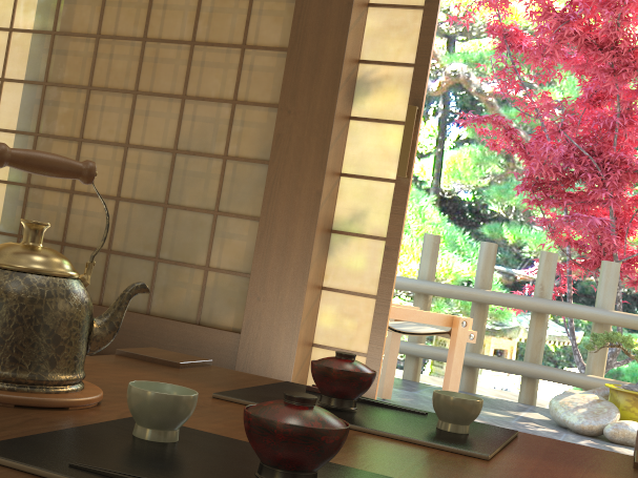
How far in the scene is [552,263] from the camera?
6258 mm

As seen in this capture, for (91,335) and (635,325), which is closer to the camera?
(91,335)

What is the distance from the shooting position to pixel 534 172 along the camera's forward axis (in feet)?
21.8

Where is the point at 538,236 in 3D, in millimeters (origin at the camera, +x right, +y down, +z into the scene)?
(2278, -21, 9777)

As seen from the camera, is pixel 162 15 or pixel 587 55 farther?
pixel 587 55

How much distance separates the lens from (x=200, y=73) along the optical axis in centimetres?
421

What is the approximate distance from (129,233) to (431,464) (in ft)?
10.9

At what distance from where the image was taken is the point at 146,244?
13.9ft

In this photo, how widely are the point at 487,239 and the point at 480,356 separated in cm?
374

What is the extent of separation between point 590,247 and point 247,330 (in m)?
3.45

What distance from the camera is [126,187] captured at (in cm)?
429

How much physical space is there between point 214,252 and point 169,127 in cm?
62

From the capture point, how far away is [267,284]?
3.91m

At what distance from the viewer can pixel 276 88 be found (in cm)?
408

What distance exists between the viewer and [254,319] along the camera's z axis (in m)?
3.92

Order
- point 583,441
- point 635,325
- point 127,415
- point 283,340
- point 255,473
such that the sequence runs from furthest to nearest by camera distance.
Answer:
point 635,325, point 583,441, point 283,340, point 127,415, point 255,473

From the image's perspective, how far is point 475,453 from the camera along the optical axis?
1.21m

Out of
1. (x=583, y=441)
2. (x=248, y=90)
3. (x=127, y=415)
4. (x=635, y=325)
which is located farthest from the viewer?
(x=635, y=325)

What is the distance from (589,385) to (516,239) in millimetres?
3921

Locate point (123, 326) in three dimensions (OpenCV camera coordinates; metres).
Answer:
(-0.88, 0.39, 4.17)

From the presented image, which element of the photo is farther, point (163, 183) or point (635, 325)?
point (635, 325)

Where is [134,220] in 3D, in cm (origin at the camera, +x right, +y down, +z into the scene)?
(-85, -9, 426)

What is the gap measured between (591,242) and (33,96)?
3.93 metres
